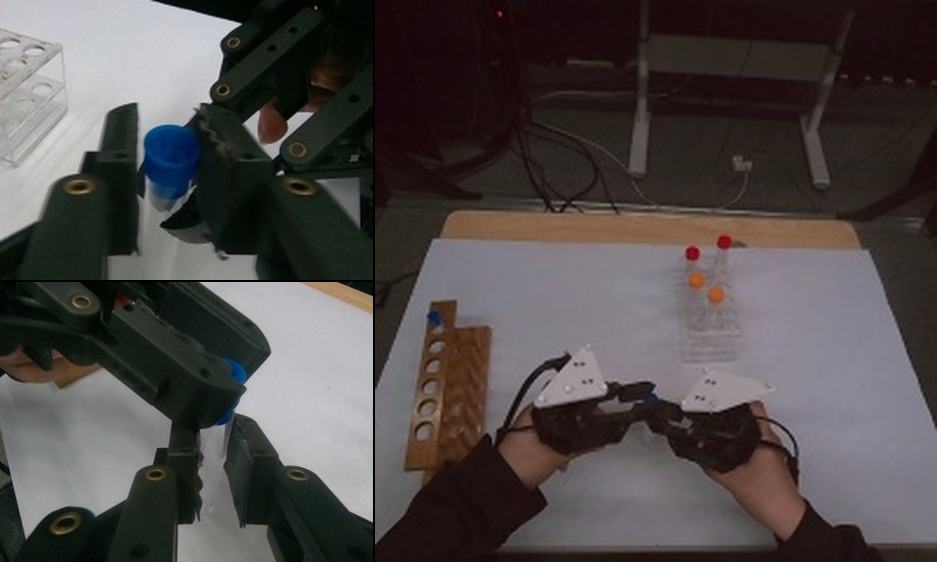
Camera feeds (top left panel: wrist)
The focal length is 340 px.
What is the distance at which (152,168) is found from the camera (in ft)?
0.322

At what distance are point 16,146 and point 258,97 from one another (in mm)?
208

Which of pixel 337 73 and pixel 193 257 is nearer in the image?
pixel 337 73

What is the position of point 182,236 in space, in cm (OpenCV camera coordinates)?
(-0.2, 3.3, 12.0)

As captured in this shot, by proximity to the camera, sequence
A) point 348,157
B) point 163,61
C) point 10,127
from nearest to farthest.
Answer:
point 348,157
point 10,127
point 163,61

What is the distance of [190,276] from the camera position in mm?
228

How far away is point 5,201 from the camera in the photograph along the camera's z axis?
0.780 feet

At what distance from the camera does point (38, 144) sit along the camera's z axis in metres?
0.280

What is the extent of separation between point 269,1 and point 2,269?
13.3 centimetres

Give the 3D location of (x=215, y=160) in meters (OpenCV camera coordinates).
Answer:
(0.006, 0.005, 0.080)

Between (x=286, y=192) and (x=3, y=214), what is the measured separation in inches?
8.74

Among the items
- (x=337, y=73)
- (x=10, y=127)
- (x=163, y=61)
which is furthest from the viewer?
(x=163, y=61)

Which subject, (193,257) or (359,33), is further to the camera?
(193,257)

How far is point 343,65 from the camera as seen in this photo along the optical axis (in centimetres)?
15.8

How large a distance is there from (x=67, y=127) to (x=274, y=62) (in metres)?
0.219

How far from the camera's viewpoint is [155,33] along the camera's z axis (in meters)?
0.443

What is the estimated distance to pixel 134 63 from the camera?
1.273 ft

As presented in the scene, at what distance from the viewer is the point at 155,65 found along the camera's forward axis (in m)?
0.392

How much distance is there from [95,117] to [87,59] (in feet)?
0.334

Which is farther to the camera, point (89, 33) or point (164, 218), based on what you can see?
point (89, 33)

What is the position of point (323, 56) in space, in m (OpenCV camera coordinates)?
(0.056, -0.035, 0.150)

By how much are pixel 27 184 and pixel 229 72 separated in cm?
19.0

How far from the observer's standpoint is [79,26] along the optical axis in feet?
1.418
